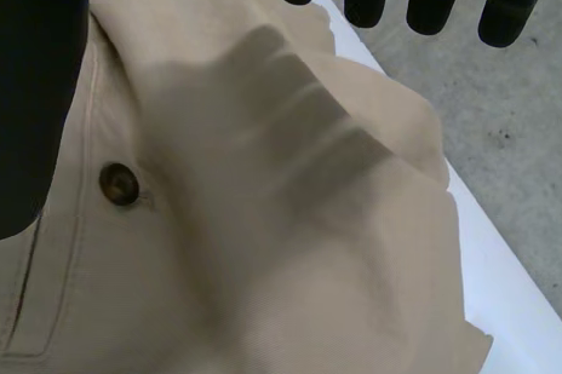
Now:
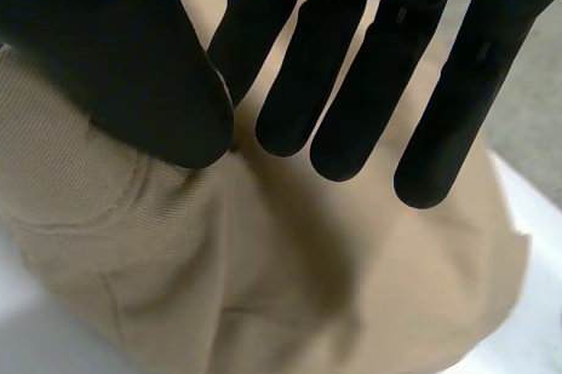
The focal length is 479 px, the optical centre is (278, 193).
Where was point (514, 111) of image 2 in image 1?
[526, 195]
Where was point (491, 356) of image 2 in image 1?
out of view
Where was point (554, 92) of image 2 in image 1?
out of view
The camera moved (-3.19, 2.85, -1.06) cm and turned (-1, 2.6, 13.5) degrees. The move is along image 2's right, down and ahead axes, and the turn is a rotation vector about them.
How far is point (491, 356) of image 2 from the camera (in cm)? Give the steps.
In image 1: out of view, so can't triangulate
Depth ≈ 26.3 cm
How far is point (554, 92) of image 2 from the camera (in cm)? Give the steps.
In image 1: out of view, so can't triangulate
Depth ≈ 59.2 cm
